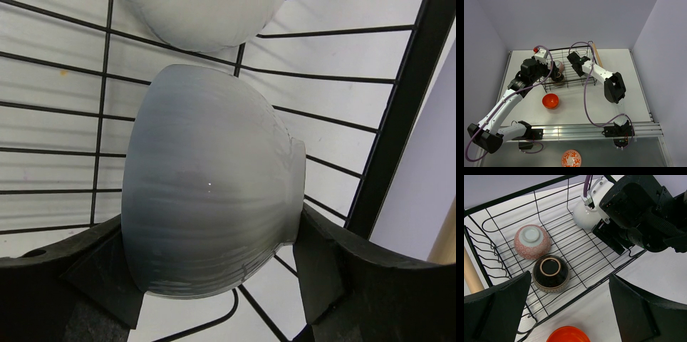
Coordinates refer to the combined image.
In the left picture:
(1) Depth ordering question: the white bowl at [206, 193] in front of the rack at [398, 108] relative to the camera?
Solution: Yes
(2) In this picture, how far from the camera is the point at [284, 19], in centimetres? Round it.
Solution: 26 cm
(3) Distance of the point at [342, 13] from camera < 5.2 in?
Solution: No
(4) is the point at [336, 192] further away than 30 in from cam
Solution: No
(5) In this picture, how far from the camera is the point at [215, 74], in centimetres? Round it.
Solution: 11 cm
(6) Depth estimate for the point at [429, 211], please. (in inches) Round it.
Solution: 19 in
